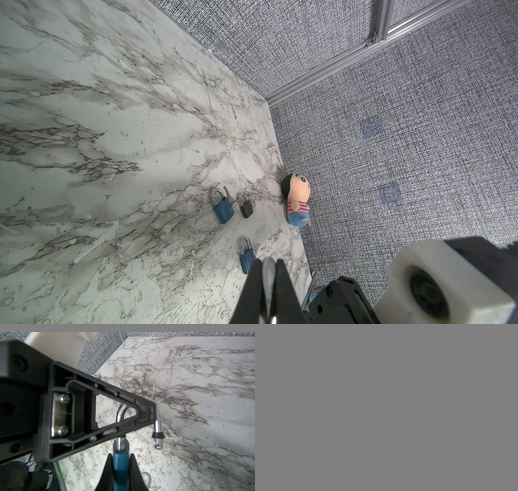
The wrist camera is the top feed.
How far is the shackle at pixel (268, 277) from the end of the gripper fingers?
0.017 m.

